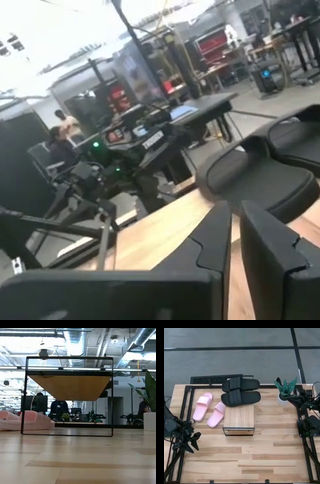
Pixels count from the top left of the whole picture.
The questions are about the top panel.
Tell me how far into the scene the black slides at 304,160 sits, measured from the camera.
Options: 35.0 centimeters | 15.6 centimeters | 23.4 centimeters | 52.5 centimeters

35.0 centimeters

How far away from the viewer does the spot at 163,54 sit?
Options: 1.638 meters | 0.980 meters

1.638 meters

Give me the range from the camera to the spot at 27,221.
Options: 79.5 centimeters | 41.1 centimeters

79.5 centimeters

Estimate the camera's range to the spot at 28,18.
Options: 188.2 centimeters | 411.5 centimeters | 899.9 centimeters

411.5 centimeters

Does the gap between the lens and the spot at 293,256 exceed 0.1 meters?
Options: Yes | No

No

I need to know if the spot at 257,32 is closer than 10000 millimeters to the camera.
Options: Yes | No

Yes

